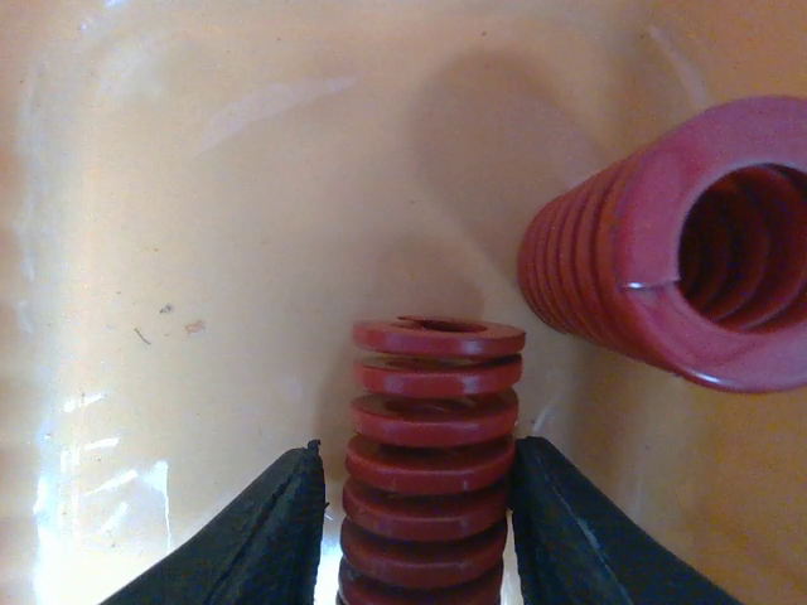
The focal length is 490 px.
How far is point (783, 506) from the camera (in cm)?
9.9
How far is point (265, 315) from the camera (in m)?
0.10
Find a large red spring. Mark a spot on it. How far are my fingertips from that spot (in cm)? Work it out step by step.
Where the fingertips would meet: at (404, 469), depth ~ 9.6 cm
Large red spring: at (430, 454), depth ~ 8.0 cm
Forward = object depth - fingertip depth = 8.0 - 9.6 = -1.6 cm
Right of the fingertips ~ 0.4 cm
Down from the fingertips ~ -0.8 cm
Total distance = sqrt(forward**2 + right**2 + down**2) = sqrt((-1.6)**2 + 0.4**2 + (-0.8)**2) = 1.8 cm
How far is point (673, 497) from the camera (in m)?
0.10
